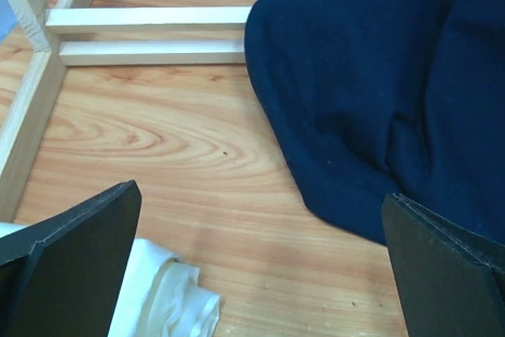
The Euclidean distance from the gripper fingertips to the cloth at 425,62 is 0.172 metres.
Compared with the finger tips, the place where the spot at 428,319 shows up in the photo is lower.
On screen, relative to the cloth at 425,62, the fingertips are lower.
